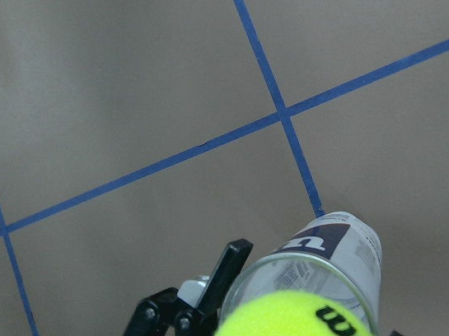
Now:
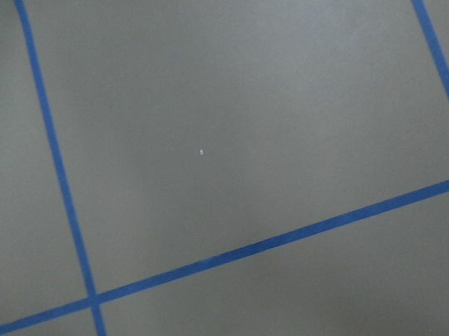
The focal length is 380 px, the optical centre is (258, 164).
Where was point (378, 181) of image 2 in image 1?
out of view
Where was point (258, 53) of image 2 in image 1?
out of view
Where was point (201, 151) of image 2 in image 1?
out of view
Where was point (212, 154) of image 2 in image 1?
out of view
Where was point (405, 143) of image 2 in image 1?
out of view
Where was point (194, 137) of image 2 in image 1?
out of view
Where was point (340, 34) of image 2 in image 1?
out of view
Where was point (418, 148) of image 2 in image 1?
out of view
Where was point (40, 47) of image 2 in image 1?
out of view
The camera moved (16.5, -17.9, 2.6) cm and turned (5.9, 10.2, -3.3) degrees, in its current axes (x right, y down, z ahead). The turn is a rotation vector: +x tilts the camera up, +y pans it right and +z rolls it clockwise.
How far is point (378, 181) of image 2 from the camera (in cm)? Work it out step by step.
Match in image 1: out of view, so can't triangulate
Estimated depth ≈ 34.9 cm
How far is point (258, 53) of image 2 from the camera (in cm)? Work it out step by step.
Match in image 1: out of view, so can't triangulate
Estimated depth ≈ 37.1 cm
